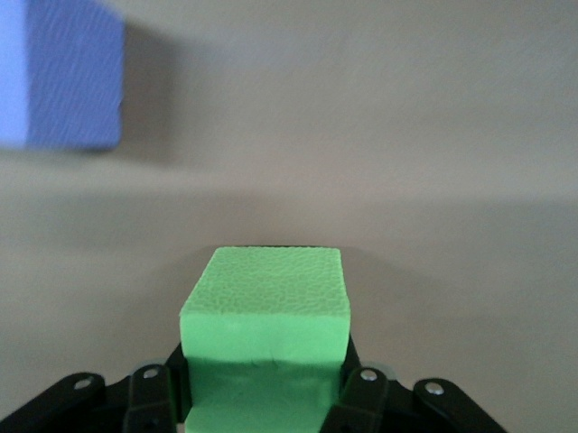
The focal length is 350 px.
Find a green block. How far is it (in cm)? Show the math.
Position in the image: (265, 313)
Endpoints: (181, 340), (348, 340)
Apparent size = 348 - 181 = 167 px
Physical size: about 5.6 cm
Distance from the camera = focal length * physical size / apparent size = 350 * 5.6 / 167 = 11.7 cm
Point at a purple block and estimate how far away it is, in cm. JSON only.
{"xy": [60, 45], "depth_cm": 11.9}
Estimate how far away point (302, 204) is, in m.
0.17
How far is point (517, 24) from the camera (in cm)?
15.4
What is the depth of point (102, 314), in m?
0.19
